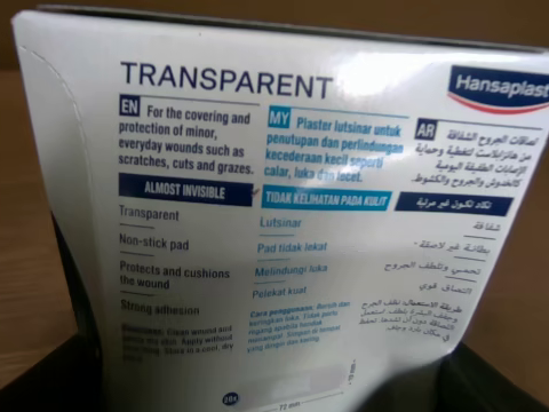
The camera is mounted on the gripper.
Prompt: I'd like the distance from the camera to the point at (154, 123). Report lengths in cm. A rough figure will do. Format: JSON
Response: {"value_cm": 6}

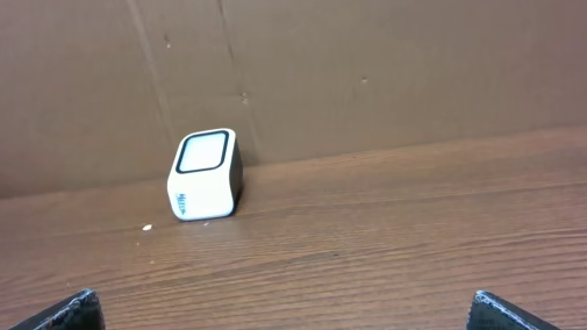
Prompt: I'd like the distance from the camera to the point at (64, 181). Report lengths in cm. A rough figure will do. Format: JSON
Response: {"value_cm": 73}

